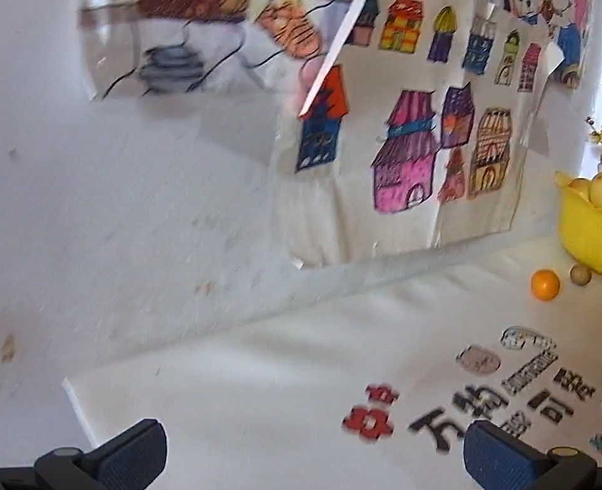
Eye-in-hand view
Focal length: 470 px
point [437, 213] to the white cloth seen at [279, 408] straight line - 10.5 inches
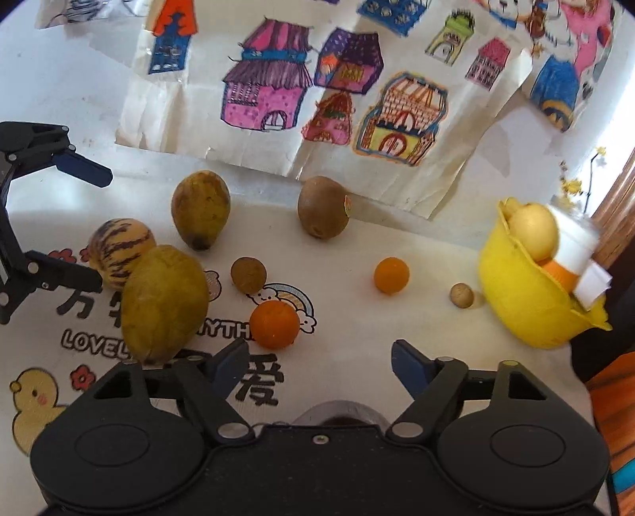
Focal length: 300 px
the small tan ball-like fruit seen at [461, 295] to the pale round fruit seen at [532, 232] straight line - 4.1 inches
